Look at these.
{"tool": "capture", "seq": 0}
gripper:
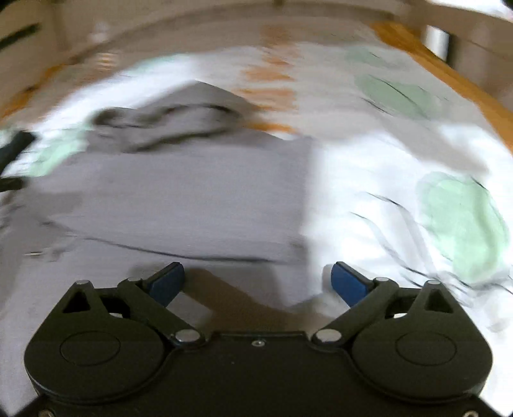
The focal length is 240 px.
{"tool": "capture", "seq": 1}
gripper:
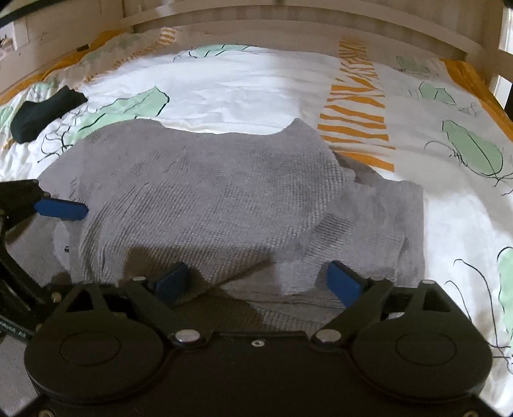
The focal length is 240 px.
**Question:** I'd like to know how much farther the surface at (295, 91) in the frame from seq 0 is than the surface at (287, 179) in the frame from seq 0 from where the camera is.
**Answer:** 144mm

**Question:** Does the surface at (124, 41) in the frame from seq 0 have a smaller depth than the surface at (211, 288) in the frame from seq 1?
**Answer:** no

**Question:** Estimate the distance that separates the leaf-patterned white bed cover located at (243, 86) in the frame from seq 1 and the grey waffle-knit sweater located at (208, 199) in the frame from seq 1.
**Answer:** 331mm

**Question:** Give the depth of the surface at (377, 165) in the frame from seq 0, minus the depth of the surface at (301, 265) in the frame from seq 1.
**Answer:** 60mm

